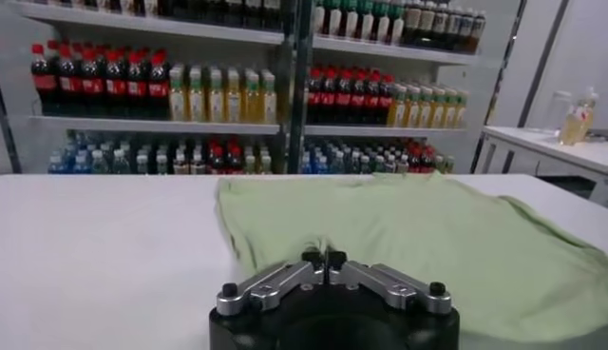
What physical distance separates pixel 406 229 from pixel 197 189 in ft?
1.20

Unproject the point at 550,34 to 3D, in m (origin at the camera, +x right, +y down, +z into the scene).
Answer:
(1.794, -1.056, 2.262)

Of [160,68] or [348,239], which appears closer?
[348,239]

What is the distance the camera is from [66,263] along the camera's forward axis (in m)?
0.36

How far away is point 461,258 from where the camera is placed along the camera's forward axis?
446mm

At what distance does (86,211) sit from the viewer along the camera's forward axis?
459 millimetres

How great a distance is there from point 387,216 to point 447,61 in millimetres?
1231

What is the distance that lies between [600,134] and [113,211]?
194.5 cm

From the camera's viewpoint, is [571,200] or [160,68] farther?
[160,68]

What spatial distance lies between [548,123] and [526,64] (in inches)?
43.79

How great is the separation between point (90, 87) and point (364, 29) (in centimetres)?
108.7

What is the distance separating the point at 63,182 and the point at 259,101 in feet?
2.85

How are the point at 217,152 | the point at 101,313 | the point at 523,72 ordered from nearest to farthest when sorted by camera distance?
the point at 101,313 < the point at 217,152 < the point at 523,72

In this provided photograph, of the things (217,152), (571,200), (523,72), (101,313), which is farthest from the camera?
(523,72)

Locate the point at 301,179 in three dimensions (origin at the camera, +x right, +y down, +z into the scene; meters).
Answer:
(-0.005, -0.002, 0.660)

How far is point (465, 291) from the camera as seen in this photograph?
378 millimetres

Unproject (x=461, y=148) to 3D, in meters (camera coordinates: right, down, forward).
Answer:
(0.833, -0.166, 1.656)

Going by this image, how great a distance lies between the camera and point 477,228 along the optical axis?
526 mm

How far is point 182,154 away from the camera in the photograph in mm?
1303

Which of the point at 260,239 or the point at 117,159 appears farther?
the point at 117,159

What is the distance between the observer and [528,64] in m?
2.31

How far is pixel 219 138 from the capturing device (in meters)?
1.48

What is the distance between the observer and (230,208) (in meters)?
0.51
